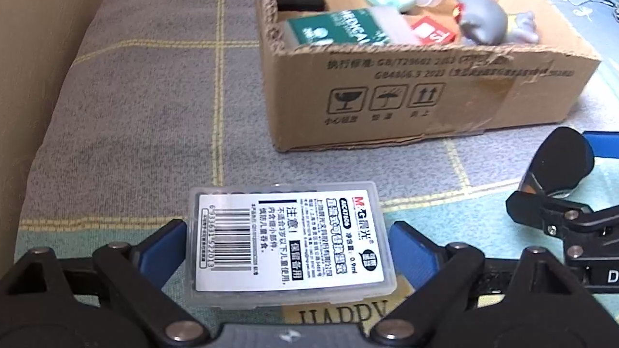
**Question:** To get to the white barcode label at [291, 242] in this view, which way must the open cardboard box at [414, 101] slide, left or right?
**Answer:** Left

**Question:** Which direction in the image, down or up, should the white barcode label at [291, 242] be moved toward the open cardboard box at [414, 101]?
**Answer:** Up

